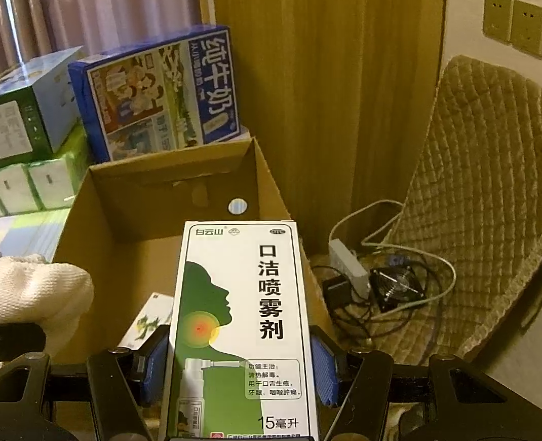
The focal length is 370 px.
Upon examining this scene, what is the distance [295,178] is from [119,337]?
612mm

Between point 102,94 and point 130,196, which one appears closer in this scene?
point 130,196

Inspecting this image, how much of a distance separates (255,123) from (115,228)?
0.42m

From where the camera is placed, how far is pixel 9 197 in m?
0.56

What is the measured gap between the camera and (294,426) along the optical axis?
0.346 ft

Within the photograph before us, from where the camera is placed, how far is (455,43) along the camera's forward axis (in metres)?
0.70

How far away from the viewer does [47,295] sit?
160mm

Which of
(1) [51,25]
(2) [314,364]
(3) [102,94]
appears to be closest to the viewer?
(2) [314,364]

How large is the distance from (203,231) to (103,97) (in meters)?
0.46

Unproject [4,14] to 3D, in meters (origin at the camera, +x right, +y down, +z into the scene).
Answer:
(-1.061, -0.874, 1.106)

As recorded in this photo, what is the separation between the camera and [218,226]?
16.6 cm

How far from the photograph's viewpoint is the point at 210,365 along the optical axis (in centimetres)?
11.9

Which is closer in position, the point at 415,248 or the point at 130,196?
the point at 130,196

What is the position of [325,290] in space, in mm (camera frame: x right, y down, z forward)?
(117, 147, 795)

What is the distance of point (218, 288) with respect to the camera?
0.14 metres

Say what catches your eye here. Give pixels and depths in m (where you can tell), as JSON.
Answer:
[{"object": "tall green-and-white cardboard medicine box", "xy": [239, 327], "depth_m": 0.131}, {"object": "small pale packet", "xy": [149, 317]}]

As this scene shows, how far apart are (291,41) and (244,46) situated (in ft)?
0.31

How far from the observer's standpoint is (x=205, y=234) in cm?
16.2
